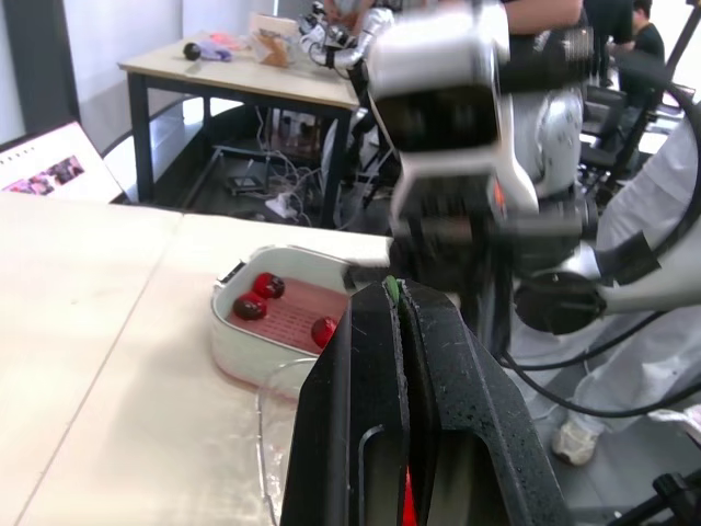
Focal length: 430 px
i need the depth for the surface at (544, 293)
32.3 centimeters
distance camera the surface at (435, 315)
7.6 centimeters
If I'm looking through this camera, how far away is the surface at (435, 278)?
17.3 centimeters
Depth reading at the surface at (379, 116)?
15.5 centimeters
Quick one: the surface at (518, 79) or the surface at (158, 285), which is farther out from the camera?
the surface at (158, 285)
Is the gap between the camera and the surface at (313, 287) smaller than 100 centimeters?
yes
